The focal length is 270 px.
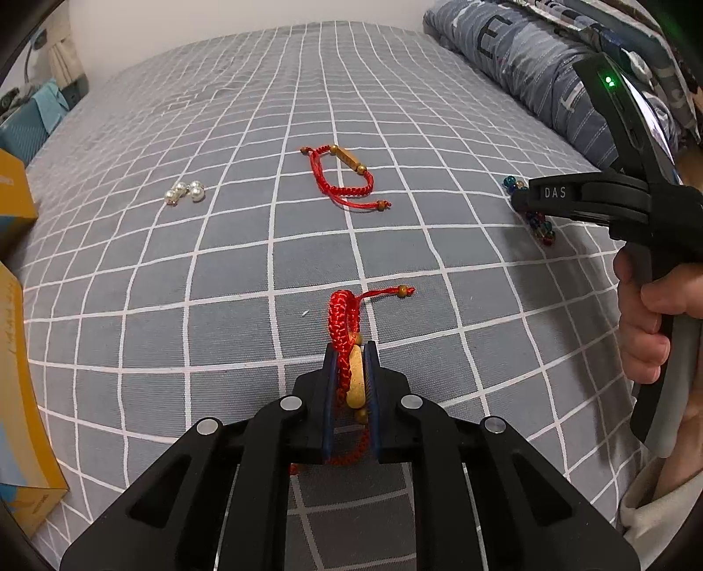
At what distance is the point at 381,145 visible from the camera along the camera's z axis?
233mm

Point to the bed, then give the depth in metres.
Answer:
(219, 263), 0.147 metres

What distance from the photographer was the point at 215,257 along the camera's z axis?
14.9 cm

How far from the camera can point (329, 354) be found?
10.4 centimetres

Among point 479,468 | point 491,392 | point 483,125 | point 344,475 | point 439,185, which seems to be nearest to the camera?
point 479,468

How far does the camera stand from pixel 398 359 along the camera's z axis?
0.126 metres

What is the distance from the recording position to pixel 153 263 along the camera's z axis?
14.4 centimetres

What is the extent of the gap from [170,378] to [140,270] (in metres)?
0.082

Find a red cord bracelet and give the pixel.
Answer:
[348, 324]

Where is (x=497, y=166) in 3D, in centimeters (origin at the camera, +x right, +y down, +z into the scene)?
(15.6, -12.9, 23.4)

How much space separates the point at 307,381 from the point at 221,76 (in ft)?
2.151

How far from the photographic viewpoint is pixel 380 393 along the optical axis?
0.080 m

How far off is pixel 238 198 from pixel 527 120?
0.563 meters

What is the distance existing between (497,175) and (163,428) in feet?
1.067

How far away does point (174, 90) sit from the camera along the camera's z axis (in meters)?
0.388

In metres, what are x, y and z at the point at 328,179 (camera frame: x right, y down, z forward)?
(-0.016, -0.082, 0.193)

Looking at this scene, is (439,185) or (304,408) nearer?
(304,408)

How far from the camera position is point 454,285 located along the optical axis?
0.493 ft
